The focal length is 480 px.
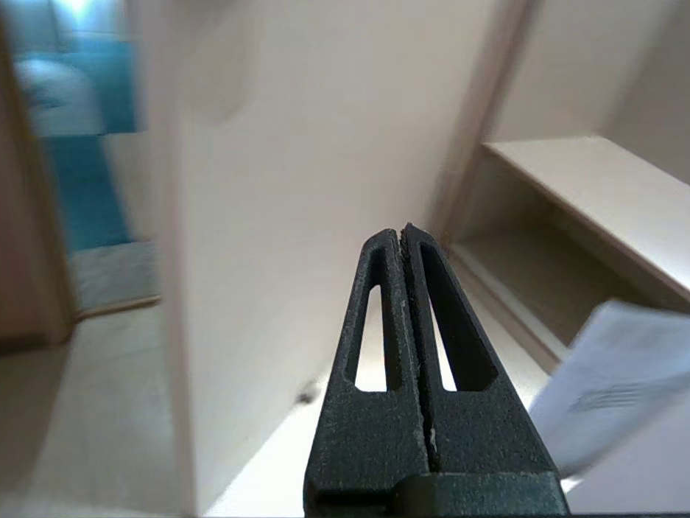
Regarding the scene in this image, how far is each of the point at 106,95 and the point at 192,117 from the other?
1.95m

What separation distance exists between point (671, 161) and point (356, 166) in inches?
38.30

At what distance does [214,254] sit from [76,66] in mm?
2134

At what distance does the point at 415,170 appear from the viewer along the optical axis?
39.99 inches

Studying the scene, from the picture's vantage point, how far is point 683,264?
95.5cm

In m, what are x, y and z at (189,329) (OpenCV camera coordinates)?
(-0.178, 0.082, 0.550)

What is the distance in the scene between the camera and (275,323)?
74.5 centimetres

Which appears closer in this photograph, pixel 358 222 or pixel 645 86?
pixel 358 222

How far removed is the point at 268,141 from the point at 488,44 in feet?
2.47

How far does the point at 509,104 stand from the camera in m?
1.16

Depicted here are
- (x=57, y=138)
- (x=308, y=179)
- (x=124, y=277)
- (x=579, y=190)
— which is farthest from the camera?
(x=57, y=138)

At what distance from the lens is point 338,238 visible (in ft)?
2.67

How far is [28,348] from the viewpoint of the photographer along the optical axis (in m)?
1.02

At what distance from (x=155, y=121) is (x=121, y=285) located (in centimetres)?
104.7

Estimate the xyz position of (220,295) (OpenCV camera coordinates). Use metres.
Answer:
(-0.147, 0.044, 0.572)

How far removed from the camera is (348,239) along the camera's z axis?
0.86 metres

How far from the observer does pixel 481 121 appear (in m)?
1.17

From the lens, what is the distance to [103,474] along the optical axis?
0.85m

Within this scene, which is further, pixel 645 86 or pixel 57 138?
pixel 57 138

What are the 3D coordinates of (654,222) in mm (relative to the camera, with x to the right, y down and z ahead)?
(703, -82, 1066)

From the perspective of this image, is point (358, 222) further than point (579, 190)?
No

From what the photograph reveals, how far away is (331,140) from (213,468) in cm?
55.8

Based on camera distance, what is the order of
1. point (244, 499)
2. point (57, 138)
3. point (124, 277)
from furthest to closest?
1. point (57, 138)
2. point (124, 277)
3. point (244, 499)
